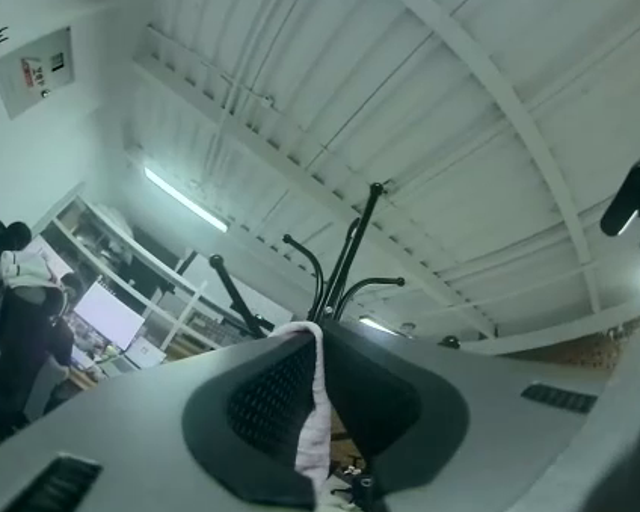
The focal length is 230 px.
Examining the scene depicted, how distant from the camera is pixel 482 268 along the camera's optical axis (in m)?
2.04

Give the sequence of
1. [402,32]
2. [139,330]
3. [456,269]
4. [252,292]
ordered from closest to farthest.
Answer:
[402,32], [139,330], [456,269], [252,292]

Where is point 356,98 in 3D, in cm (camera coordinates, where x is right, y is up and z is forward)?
(24.0, 98.4, 121.3)

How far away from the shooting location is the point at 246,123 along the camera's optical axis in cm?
162.1

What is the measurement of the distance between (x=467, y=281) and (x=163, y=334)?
407.1 cm

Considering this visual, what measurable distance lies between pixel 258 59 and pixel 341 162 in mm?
968

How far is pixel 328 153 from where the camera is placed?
1.63 m

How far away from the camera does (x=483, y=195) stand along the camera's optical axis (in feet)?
4.76

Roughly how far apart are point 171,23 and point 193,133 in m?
1.05

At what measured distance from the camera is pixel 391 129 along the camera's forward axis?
1.31 meters

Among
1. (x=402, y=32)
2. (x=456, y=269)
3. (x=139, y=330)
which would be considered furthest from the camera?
(x=456, y=269)

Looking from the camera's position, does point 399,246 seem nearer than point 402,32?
No

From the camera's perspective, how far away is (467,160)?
1296mm

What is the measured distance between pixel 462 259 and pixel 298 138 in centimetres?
191.0

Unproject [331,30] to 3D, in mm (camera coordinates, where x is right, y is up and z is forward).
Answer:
(68, 1257, 907)

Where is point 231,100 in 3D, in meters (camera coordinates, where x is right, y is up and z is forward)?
(-0.613, 1.043, 1.264)

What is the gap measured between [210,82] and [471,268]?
2.96 metres

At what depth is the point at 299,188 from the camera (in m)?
1.79

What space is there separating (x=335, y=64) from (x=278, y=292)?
326.5cm

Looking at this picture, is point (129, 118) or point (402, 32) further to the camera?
point (129, 118)

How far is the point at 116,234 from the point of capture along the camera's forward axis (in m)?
2.15

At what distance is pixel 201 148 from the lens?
2028mm

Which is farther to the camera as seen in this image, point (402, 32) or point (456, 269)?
point (456, 269)
